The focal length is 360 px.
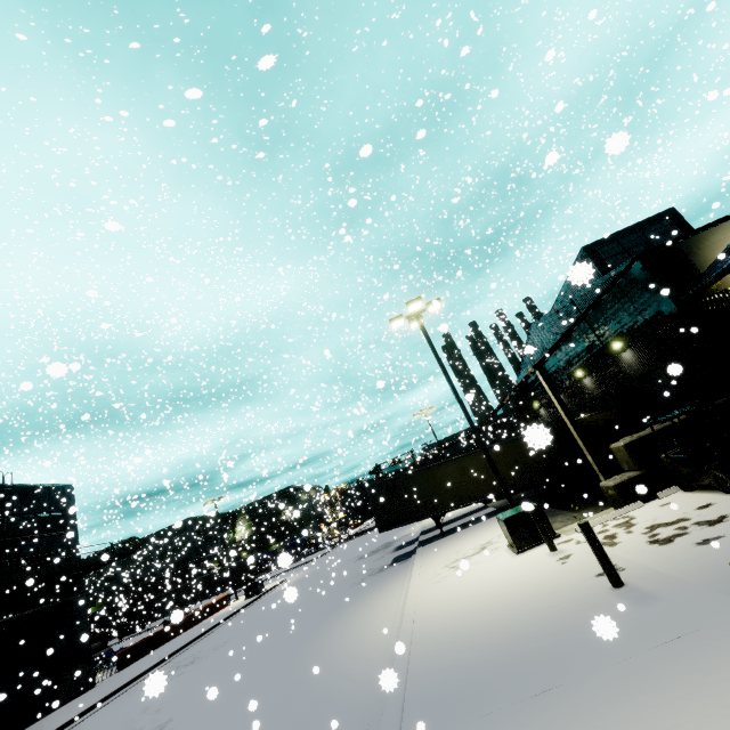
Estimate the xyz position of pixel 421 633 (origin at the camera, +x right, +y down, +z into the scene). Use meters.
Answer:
(1.30, 6.19, 8.41)

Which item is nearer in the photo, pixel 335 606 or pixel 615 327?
pixel 335 606

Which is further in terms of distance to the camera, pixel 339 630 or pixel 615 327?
pixel 615 327

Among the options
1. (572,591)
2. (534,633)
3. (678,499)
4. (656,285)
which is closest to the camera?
(534,633)

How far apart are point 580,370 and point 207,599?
66.0 m

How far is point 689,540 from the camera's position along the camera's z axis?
7.75 metres

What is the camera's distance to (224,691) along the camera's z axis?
1122 centimetres

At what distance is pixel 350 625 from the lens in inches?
491

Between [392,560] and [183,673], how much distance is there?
11542mm

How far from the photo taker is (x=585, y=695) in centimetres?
441

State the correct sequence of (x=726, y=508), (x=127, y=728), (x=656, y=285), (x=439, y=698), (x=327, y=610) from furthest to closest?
(x=327, y=610) > (x=656, y=285) > (x=127, y=728) > (x=726, y=508) > (x=439, y=698)

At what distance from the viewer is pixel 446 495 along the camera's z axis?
21.2 metres

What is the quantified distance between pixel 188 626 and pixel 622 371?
116 feet

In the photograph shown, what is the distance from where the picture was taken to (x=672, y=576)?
20.6ft

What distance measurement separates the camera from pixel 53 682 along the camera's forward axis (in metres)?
19.2

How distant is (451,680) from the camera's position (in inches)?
236

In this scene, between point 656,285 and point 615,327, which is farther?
point 615,327

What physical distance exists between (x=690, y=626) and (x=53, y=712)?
27.8 meters

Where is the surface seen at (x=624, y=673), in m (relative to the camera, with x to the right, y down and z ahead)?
(3.20, 3.81, 4.51)

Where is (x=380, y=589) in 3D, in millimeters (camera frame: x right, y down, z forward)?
(675, 9825, 16000)

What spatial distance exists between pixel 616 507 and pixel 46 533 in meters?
39.6

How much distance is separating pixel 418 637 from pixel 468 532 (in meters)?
11.8

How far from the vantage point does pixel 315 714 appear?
24.3 feet
